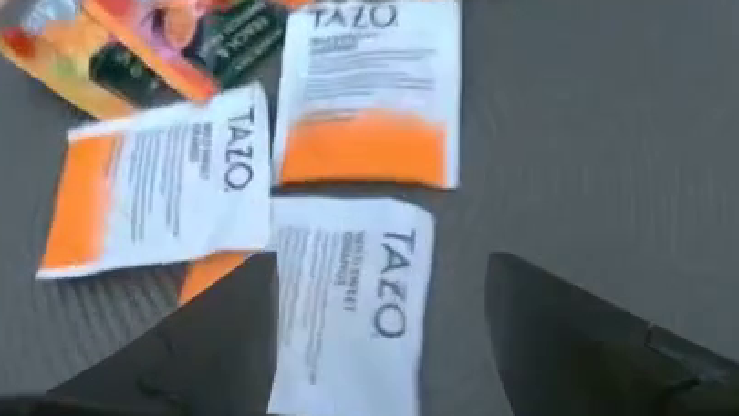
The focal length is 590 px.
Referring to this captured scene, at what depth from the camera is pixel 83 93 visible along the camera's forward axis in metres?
0.225

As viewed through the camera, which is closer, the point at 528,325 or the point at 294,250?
the point at 528,325

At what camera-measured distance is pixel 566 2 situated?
0.215 m

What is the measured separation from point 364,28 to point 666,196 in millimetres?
117

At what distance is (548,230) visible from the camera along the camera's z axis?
7.19 inches

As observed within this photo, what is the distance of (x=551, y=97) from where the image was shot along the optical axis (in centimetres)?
20.1

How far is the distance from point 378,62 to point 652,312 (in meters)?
0.118

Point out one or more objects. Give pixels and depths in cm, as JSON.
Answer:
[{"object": "grey mat", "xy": [703, 135], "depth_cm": 18.8}, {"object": "white tea sachet", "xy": [345, 309], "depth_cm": 17.9}]

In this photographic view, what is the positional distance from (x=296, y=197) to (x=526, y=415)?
11.8 centimetres

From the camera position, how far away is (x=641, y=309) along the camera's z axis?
170 mm

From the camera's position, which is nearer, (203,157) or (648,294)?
(648,294)

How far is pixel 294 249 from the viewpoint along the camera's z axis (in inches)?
7.42

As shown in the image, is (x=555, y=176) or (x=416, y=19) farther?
(x=416, y=19)

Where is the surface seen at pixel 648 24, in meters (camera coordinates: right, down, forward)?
(0.096, -0.064, 0.207)

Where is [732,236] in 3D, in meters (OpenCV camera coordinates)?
(0.103, 0.008, 0.175)

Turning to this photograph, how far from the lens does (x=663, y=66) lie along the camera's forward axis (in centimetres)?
20.0

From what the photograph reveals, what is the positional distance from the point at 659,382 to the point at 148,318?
0.161 metres

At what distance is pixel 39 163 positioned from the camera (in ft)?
0.720
